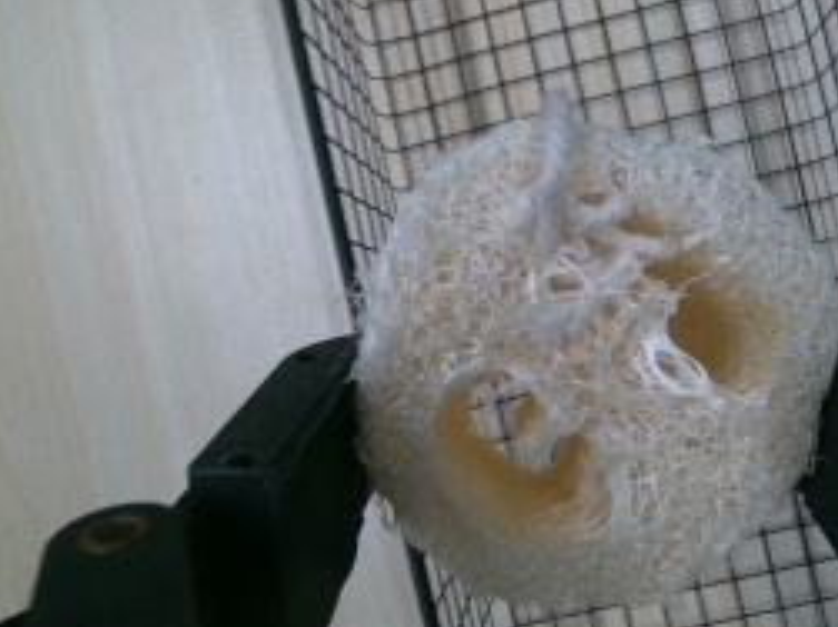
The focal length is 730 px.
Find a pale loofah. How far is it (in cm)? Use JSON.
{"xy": [602, 308], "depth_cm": 7.4}
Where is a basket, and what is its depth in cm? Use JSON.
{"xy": [746, 38], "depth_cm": 24.3}
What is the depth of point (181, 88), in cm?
25.7
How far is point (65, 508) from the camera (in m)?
0.262
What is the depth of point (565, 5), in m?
0.247
